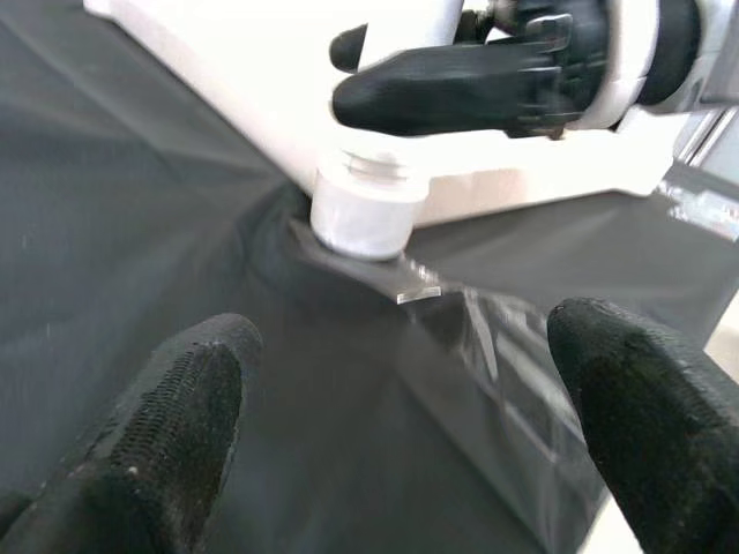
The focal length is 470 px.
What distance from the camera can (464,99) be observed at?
130 millimetres

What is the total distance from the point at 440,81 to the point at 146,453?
0.364ft

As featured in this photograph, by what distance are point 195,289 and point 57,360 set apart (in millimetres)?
54

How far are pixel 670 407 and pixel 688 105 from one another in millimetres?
134

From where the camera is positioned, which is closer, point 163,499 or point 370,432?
point 163,499

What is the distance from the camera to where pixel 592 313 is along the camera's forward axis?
86mm

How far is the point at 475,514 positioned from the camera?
16.0 centimetres

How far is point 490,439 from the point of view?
0.185 metres

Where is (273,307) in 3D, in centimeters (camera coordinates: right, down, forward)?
(-4.1, 1.3, 19.4)

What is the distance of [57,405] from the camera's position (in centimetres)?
13.8

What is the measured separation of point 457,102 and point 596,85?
0.154 feet

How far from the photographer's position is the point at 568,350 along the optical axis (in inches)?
3.57

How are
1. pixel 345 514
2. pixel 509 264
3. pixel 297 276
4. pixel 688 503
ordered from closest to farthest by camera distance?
pixel 688 503, pixel 345 514, pixel 297 276, pixel 509 264

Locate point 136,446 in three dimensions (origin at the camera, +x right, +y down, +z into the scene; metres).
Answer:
(-0.031, 0.022, 0.062)

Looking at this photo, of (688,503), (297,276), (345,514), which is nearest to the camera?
(688,503)

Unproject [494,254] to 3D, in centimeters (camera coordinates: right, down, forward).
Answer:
(7.7, -1.4, 29.9)

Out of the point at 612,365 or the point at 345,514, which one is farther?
the point at 345,514

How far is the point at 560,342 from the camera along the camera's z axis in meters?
0.095

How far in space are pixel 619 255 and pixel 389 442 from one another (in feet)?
0.911

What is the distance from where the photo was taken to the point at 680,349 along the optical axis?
0.070 meters

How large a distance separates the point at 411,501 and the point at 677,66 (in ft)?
0.538

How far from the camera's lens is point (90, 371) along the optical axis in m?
0.148
